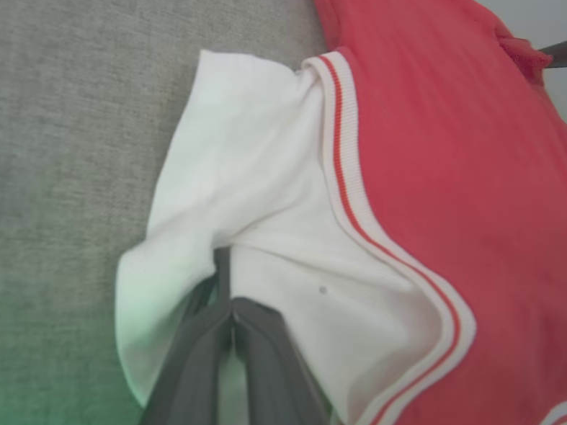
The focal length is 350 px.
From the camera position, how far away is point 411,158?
169mm

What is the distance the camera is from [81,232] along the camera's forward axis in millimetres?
81

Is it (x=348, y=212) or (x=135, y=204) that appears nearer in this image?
(x=135, y=204)

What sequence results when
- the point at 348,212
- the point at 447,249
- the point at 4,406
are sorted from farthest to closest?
1. the point at 447,249
2. the point at 348,212
3. the point at 4,406

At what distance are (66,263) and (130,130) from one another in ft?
0.13

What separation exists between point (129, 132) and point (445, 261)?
0.14 meters

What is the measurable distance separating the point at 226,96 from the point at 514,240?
17.5 centimetres

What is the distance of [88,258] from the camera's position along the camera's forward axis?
81mm

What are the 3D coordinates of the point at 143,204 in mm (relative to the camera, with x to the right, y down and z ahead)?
(-38, -2, 91)

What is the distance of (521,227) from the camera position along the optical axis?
211mm

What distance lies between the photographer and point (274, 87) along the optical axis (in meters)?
0.12

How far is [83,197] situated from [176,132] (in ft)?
0.10

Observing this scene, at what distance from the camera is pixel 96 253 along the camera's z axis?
0.08m

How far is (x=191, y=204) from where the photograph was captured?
0.314ft

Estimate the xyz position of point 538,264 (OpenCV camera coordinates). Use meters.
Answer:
(0.137, 0.028, 0.209)

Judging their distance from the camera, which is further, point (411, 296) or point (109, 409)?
point (411, 296)

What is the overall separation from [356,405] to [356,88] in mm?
119

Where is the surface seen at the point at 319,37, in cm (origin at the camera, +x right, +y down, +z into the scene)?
(1.6, -8.0, 16.2)

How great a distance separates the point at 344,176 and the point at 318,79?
0.130ft

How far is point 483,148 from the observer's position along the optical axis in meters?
0.21

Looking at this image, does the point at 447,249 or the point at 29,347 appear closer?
the point at 29,347

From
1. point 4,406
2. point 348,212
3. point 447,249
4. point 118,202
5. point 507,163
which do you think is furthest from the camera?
point 507,163

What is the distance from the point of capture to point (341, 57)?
14.6 cm
